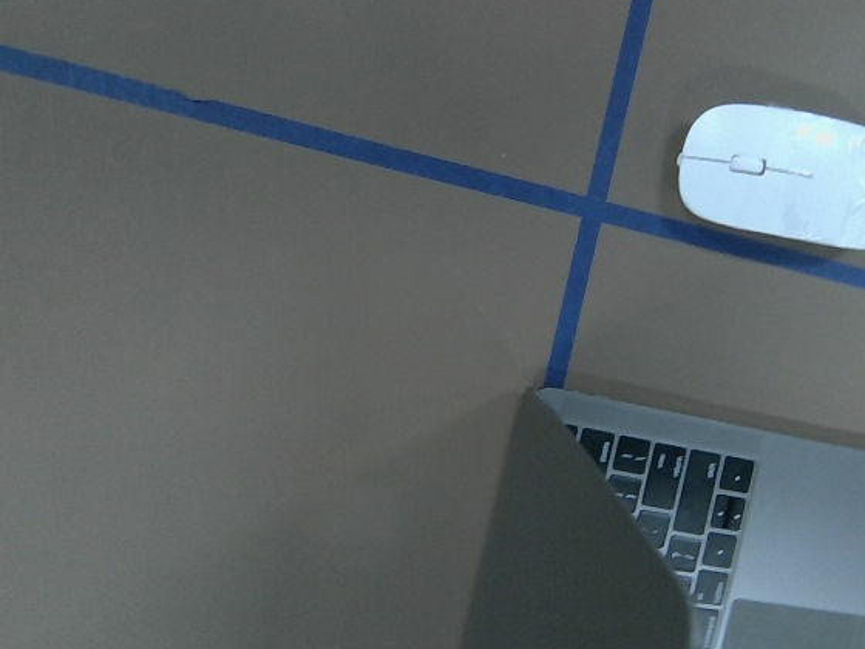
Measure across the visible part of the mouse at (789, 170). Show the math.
Actual span: about 5.7 cm
Endpoints: (777, 235), (800, 112)
Span in pixels = sqrt((800 - 777)^2 + (235 - 112)^2) = 125 px
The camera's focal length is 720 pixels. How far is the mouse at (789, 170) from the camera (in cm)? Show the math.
Distance = focal length * actual span / span in pixels = 720 * 5.7 / 125 = 32.8 cm
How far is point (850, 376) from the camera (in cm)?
36.7
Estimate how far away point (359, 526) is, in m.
0.328
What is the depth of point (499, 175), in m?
0.326
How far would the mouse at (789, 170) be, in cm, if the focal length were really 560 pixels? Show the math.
Distance = focal length * actual span / span in pixels = 560 * 5.7 / 125 = 25.5 cm
